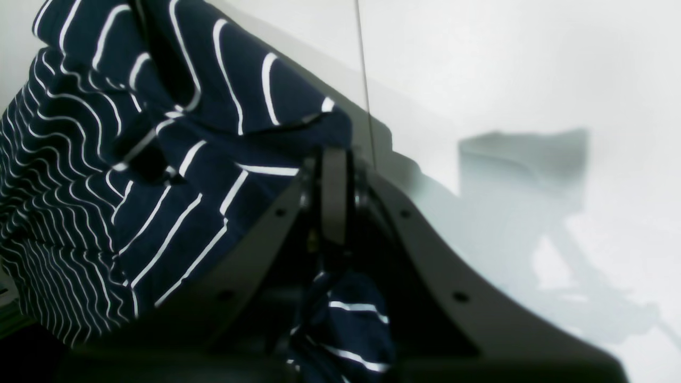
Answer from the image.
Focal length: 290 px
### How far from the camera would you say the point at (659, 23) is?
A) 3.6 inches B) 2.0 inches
A

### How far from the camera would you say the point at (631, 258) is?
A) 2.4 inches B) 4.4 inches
B

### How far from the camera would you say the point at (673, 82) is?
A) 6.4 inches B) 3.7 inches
B

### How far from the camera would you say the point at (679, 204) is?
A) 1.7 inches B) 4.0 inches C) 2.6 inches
B

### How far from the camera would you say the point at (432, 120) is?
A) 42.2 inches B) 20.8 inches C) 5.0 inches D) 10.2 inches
C

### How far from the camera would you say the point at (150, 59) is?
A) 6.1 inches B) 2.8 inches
A

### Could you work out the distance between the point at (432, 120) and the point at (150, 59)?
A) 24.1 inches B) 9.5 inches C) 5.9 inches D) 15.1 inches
C

